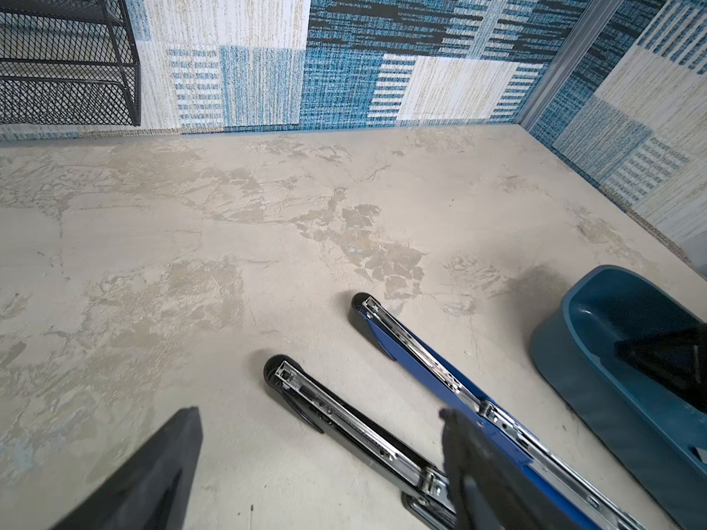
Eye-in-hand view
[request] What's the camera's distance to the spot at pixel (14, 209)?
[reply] Around 27.8 centimetres.
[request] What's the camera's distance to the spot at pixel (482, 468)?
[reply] Around 8.0 centimetres.
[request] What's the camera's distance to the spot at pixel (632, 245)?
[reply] Around 53.8 centimetres.
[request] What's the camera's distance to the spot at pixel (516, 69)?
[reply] Around 66.0 centimetres.
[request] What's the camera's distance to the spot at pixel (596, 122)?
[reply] Around 66.3 centimetres.
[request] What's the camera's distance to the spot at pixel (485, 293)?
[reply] Around 38.8 centimetres.
